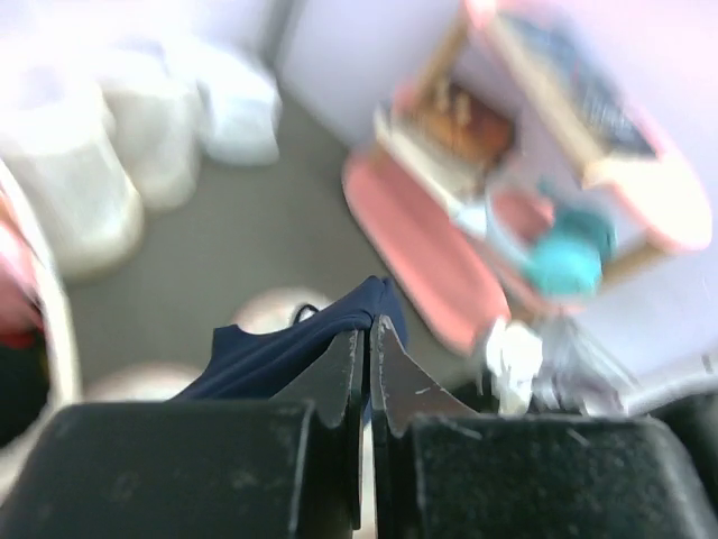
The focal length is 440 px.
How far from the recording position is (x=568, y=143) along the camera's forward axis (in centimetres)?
38.8

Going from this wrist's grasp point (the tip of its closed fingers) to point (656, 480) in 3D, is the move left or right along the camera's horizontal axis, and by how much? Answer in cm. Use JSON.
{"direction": "right", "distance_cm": 1.9}

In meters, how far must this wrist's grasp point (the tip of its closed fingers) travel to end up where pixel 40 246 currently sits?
0.32

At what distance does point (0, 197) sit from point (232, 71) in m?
0.52

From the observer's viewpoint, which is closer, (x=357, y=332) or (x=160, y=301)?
(x=357, y=332)

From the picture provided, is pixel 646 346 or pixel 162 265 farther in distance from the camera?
pixel 646 346

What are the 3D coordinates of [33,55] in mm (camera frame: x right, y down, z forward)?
(-368, -238, 481)

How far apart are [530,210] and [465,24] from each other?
23.7 cm

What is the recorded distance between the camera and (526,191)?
572 mm

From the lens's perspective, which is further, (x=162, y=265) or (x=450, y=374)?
(x=450, y=374)

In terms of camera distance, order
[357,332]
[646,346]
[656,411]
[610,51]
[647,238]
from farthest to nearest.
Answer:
[646,346] → [610,51] → [647,238] → [656,411] → [357,332]

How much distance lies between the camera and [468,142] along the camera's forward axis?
0.55 m

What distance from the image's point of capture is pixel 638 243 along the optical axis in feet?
1.53

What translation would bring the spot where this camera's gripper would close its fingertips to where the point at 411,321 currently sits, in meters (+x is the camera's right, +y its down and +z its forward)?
(0.073, 0.063, 0.552)

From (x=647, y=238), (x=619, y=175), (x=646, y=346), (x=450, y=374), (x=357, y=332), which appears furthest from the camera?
(x=646, y=346)

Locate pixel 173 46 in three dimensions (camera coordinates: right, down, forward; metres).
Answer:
(-0.283, -0.330, 0.642)

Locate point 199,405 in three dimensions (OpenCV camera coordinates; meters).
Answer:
(-0.013, 0.011, 0.035)

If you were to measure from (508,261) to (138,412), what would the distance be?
530 mm

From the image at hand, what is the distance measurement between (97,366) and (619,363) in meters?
0.85

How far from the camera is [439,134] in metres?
0.56

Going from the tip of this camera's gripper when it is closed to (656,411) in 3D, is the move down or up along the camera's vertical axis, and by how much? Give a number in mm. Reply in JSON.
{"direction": "down", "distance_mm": 91}

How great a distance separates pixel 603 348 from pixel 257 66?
863 mm

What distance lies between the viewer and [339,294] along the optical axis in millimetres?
668

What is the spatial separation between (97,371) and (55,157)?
0.23 metres

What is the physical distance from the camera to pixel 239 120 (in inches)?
25.65

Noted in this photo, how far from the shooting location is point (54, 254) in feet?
1.52

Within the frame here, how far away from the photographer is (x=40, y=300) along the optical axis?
13.20 inches
